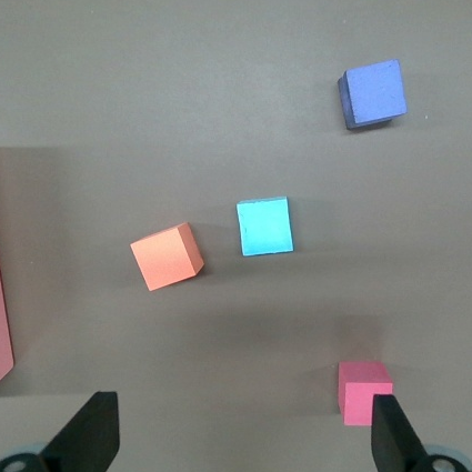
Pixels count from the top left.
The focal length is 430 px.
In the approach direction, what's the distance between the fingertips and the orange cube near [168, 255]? 33.4 cm
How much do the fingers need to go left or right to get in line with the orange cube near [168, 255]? 11.3 cm to the left
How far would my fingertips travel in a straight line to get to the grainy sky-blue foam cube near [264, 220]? 33.8 cm
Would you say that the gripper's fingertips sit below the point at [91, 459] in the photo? no
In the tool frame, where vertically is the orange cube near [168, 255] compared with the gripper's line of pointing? 1.6 cm up
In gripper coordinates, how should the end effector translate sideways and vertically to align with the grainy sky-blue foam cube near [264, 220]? 0.1 cm to the left, 5.7 cm up
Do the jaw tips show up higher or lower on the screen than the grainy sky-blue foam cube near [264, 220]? lower
